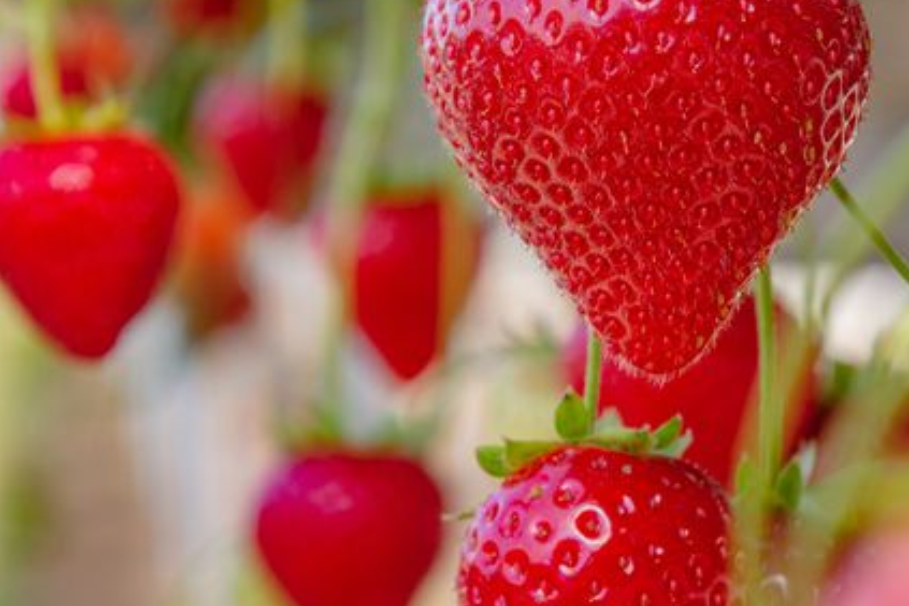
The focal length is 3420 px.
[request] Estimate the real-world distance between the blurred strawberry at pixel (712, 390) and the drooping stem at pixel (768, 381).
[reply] around 0.056 metres
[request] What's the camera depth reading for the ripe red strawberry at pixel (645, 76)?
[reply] around 0.288 metres
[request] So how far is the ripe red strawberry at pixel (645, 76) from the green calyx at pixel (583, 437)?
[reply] around 0.046 metres
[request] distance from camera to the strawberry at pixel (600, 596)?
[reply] around 0.307 metres
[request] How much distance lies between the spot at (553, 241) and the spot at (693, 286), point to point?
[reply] around 0.014 metres
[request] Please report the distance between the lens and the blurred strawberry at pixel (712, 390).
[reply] around 0.345 metres
